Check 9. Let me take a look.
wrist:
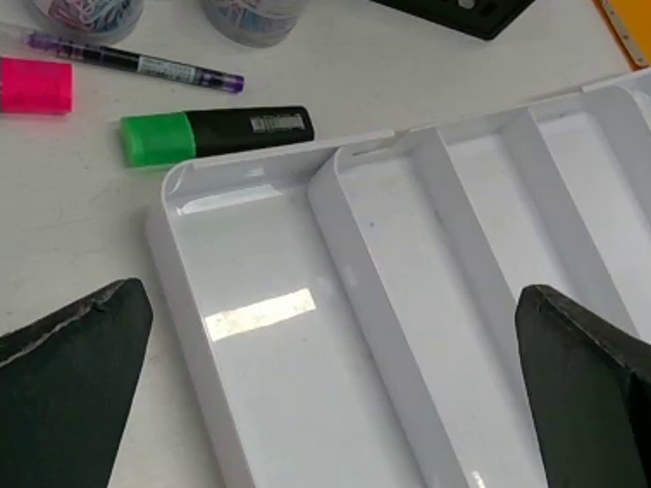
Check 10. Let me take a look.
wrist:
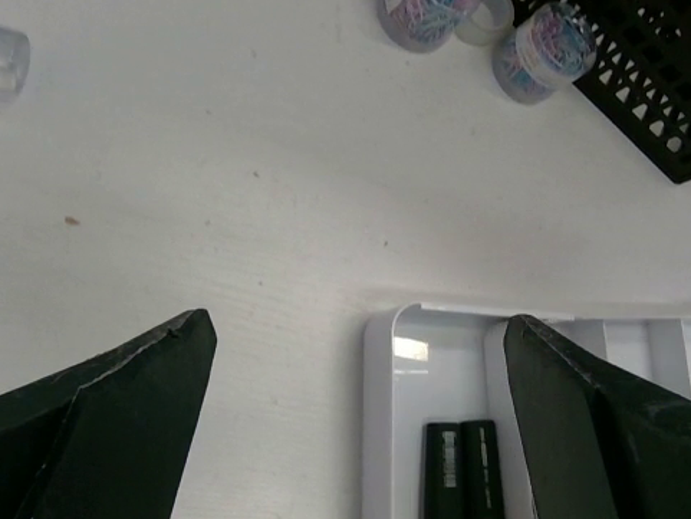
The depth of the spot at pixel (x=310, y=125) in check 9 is 39 centimetres.
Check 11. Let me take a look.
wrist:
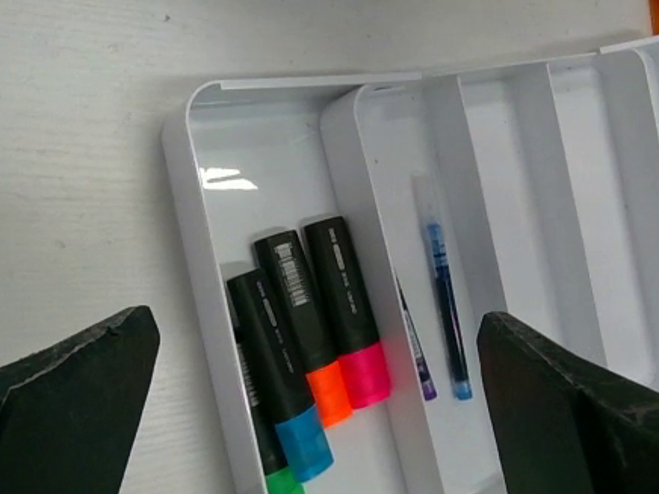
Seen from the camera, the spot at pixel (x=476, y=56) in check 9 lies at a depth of 48 centimetres.
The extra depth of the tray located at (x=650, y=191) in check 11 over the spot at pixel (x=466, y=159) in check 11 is 10 centimetres.
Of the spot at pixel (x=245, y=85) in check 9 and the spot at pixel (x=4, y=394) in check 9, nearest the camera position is the spot at pixel (x=4, y=394) in check 9.
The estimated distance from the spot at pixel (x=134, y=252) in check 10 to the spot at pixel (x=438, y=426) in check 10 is 21 centimetres.
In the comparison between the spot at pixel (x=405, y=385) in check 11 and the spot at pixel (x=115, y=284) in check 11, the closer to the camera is the spot at pixel (x=115, y=284) in check 11.
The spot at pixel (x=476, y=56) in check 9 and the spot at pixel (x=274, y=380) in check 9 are 28 centimetres apart.
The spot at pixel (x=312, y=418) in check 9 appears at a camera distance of 34 centimetres.
